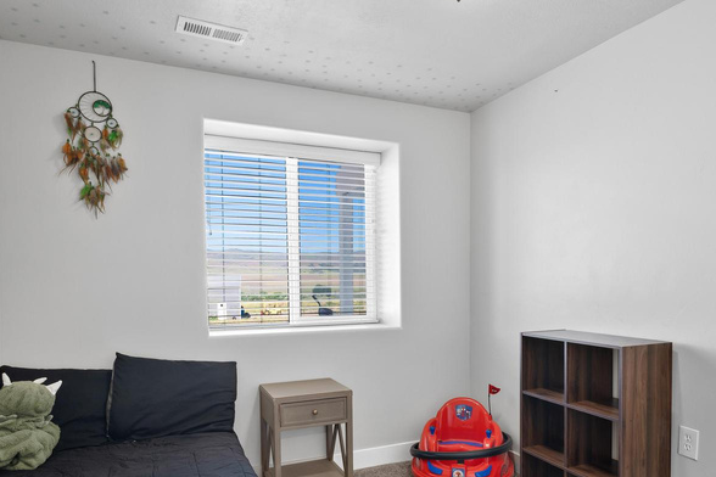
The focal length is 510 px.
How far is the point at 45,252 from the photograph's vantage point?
263 centimetres

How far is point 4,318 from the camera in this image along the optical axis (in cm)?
253

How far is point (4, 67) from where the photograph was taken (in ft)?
8.75

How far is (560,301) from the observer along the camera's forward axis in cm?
282

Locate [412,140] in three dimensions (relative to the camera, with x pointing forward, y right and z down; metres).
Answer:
(3.54, 0.38, -0.64)

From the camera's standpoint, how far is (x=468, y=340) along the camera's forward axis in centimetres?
358

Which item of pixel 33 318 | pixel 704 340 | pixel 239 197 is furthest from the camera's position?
pixel 239 197

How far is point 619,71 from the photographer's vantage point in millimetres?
2562

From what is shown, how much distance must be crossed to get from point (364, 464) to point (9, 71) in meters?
2.94

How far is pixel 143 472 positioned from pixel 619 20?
2.92m

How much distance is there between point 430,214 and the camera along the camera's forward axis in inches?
139

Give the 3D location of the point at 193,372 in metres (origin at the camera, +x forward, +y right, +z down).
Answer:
(2.69, -0.89, 0.74)

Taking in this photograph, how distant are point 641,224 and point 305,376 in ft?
6.70

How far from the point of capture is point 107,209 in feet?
9.06

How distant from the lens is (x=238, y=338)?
2931 millimetres

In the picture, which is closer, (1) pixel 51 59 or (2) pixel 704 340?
(2) pixel 704 340

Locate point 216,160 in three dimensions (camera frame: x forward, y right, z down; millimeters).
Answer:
(3229, -865, -458)

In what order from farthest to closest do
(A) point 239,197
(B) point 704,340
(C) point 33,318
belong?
(A) point 239,197 → (C) point 33,318 → (B) point 704,340

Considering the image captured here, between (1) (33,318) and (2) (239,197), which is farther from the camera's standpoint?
(2) (239,197)

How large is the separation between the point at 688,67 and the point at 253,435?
2.88 metres

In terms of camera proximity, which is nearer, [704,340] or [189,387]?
[704,340]

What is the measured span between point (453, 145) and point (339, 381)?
183 centimetres

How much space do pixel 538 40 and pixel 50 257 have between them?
270cm
